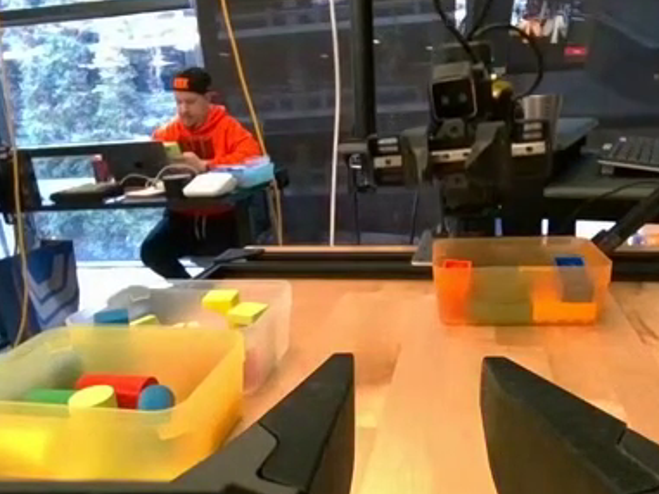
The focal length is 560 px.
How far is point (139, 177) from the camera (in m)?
2.365
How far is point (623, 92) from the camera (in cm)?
332.7
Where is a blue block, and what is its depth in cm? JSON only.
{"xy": [109, 316], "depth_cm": 52.4}
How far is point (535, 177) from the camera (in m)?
0.560
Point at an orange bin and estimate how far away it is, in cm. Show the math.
Position in the image: (509, 280)
Opposite edges: (435, 280), (609, 280)
Size in the image = 609 − 435 = 174 px
Real size ≈ 17.9 cm
Distance = focal length × real size / size in the image = 560 × 17.9 / 174 = 57.6 cm
